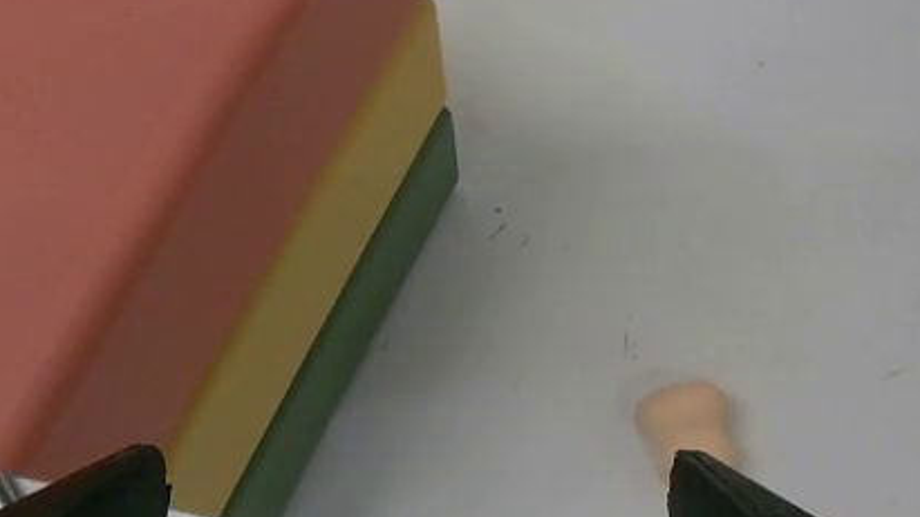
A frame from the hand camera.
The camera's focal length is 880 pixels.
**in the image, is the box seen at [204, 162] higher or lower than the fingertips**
higher

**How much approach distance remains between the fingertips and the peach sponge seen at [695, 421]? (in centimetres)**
13.9

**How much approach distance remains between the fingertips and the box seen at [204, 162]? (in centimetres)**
9.4

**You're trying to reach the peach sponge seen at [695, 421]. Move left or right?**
right

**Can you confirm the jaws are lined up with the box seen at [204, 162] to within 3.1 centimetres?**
no

